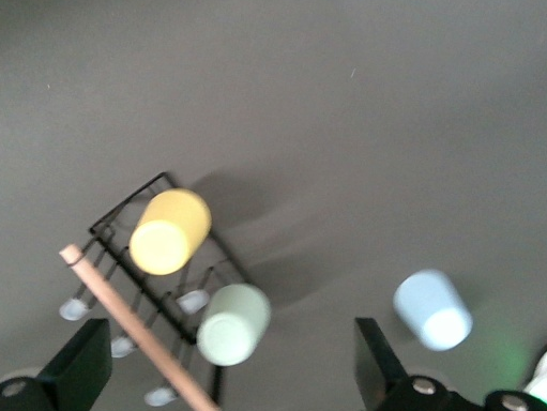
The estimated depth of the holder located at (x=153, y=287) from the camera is 22.9in.
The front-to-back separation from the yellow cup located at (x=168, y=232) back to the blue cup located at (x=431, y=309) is 5.4in.
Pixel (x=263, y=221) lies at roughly 22.1in from the camera.
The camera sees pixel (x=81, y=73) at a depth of 19.0in.
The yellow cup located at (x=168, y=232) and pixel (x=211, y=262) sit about 7.6in from each other.
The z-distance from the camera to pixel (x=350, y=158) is 21.3in.
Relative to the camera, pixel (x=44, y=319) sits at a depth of 23.2in.
